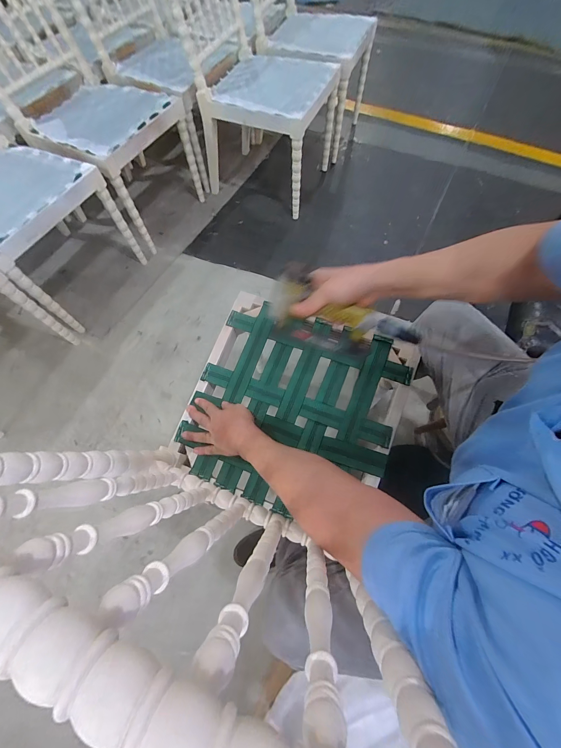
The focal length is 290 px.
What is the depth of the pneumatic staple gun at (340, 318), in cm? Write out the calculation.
Edges: (281, 273), (417, 344)
True size ≈ 26.7 cm
Size in the image = √((417 - 281)² + (344 - 273)²) = 153 px
Distance from the camera = focal length × true size / size in the image = 290 × 26.7 / 153 = 50.6 cm
